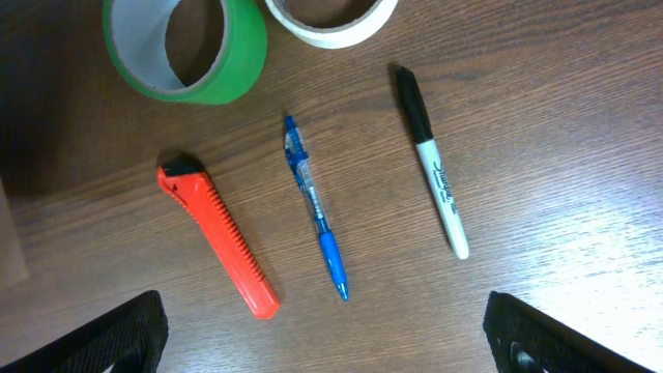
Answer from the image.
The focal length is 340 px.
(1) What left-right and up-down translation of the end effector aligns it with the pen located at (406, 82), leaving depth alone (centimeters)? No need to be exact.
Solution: Right by 5 cm, up by 4 cm
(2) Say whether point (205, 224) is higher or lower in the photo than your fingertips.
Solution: Higher
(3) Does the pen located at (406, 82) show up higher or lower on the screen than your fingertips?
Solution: Higher
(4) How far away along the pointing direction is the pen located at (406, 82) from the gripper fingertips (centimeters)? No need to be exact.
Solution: 16 cm
